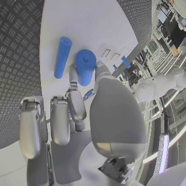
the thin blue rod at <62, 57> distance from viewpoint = 8 centimetres.
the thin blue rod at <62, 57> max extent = 5 centimetres.
